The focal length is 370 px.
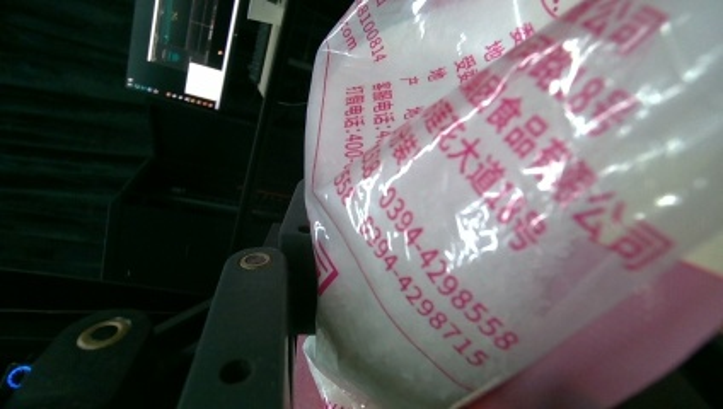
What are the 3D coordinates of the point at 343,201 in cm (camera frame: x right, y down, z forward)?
(-0.4, -0.1, 8.1)

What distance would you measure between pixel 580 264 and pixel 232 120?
183.5 cm

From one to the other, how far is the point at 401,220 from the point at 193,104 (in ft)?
6.036

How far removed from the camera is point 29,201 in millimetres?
2046

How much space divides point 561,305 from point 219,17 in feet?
5.953

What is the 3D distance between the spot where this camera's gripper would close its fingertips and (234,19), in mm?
1713

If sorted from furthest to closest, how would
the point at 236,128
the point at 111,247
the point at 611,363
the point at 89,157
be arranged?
the point at 89,157, the point at 236,128, the point at 111,247, the point at 611,363

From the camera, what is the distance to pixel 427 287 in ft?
0.233

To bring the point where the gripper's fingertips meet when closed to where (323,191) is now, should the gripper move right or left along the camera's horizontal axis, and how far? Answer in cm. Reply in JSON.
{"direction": "left", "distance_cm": 1.9}

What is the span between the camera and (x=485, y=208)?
0.066m

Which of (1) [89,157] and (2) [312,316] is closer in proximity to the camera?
(2) [312,316]

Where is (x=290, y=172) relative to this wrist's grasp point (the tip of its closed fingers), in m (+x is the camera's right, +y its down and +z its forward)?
(-0.363, -0.167, 1.736)

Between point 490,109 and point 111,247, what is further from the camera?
point 111,247

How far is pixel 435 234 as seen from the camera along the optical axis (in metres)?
0.070

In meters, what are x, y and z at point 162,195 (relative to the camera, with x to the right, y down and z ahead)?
(-0.922, -0.045, 1.710)

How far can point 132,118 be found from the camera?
6.405 feet

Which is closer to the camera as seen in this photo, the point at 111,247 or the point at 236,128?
the point at 111,247

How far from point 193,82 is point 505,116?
1.830m

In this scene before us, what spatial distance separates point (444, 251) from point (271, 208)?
202.9cm

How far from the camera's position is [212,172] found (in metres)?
1.902

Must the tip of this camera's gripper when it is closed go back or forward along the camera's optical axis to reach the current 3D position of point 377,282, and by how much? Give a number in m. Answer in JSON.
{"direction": "back", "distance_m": 0.037}

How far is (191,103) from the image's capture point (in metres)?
1.676

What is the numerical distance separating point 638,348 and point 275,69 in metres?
1.144

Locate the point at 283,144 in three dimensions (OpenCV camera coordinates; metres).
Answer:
(-0.352, -0.276, 1.680)

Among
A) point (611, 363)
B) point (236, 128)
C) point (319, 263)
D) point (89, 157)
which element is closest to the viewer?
point (611, 363)

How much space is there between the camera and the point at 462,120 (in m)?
0.067

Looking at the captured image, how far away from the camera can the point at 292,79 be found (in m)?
1.663
